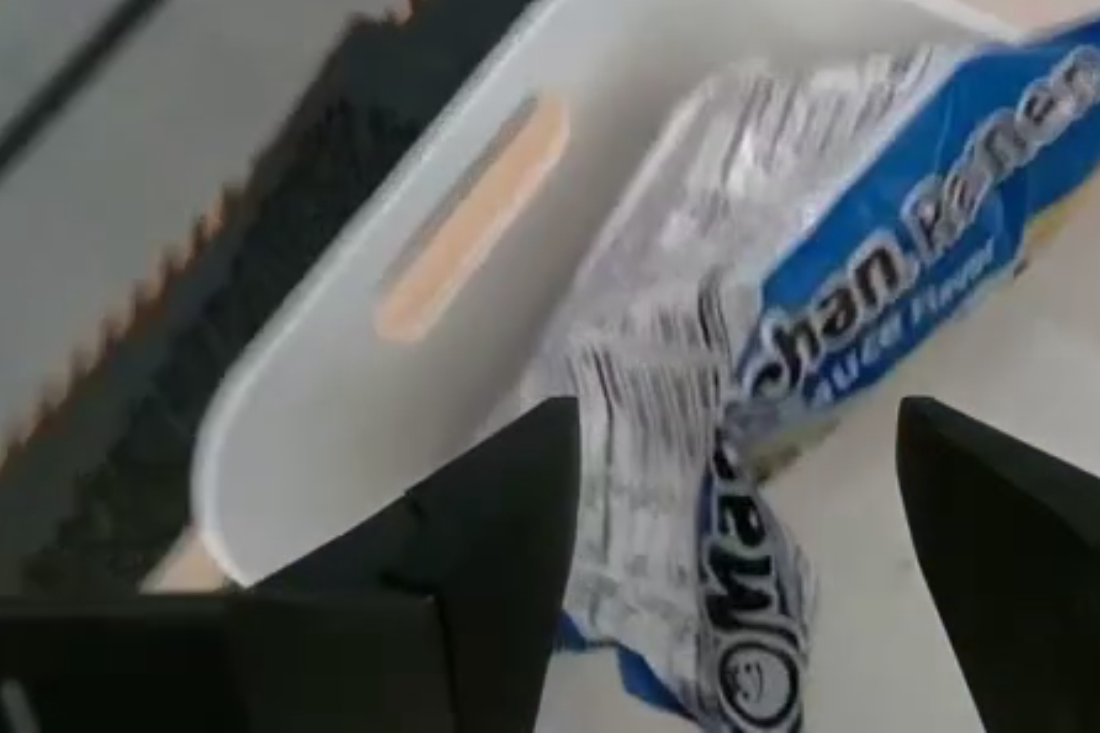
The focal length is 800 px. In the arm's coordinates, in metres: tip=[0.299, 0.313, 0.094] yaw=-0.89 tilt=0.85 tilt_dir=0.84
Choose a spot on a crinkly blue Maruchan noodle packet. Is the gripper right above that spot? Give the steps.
Crinkly blue Maruchan noodle packet: pixel (859, 314)
Going straight down, the gripper lands at: (741, 441)
Offset right in the image ≈ 0.018 m
Offset up in the image ≈ 0.021 m
Image right, in the arm's axes = (cos(yaw), sin(yaw)) = (cos(-0.89), sin(-0.89)) = (0.629, -0.777)
Image up, in the arm's axes = (-sin(yaw), cos(yaw)) = (0.777, 0.629)
Move = offset right × image right + offset up × image up = 0.018 × (0.629, -0.777) + 0.021 × (0.777, 0.629) = (0.028, -0.001) m
New position = tip + move = (0.299, 0.313) + (0.028, -0.001) = (0.327, 0.312) m
Length of the move = √(0.028² + (-0.001)²) = 0.028 m
Lined up (within 0.02 m)? 0.028 ≥ 0.02, so no
